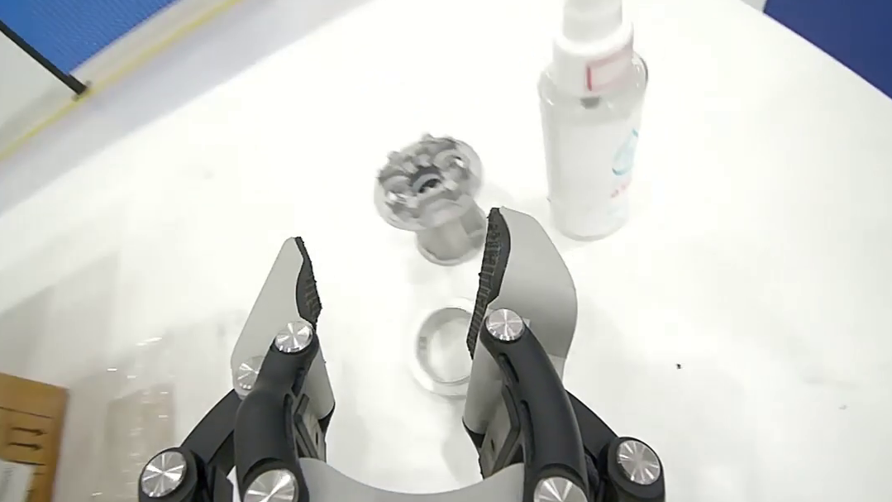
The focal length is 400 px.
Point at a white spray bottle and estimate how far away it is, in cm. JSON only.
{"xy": [594, 83], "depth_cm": 13.3}
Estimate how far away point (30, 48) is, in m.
2.279
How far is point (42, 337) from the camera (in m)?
0.329
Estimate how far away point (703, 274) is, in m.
0.182
